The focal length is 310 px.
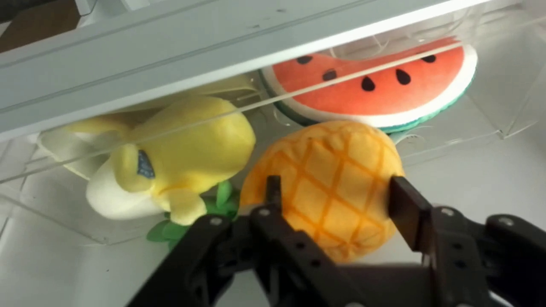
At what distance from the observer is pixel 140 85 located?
0.147 metres

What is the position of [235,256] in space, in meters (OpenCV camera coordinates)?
(-0.014, 0.037, 0.116)

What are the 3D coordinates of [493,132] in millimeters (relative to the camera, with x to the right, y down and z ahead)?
(172, -17, 247)

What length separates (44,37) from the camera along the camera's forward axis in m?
1.070

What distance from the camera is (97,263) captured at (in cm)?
28.5

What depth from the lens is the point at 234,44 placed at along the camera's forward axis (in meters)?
0.150

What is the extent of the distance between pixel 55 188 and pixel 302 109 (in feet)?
0.612

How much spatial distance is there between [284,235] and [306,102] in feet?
0.318

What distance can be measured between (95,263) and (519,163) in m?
0.366

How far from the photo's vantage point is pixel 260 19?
15.9 centimetres

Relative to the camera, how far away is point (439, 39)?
0.617 feet

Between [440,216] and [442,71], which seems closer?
[440,216]

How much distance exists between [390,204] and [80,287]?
0.885 ft

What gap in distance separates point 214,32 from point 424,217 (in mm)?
132

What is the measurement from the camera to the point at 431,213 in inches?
4.87

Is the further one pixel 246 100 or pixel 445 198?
pixel 445 198

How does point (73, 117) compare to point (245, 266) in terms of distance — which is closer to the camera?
point (245, 266)

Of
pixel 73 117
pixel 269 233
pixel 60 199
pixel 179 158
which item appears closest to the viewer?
pixel 269 233

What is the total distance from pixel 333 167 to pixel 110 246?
23.9cm

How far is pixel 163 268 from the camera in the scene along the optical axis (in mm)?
93

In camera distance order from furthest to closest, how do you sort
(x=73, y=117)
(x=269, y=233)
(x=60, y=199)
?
(x=60, y=199) > (x=73, y=117) > (x=269, y=233)

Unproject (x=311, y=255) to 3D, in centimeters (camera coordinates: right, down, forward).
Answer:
(1.1, 2.9, 9.2)

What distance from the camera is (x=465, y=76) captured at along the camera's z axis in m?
0.178
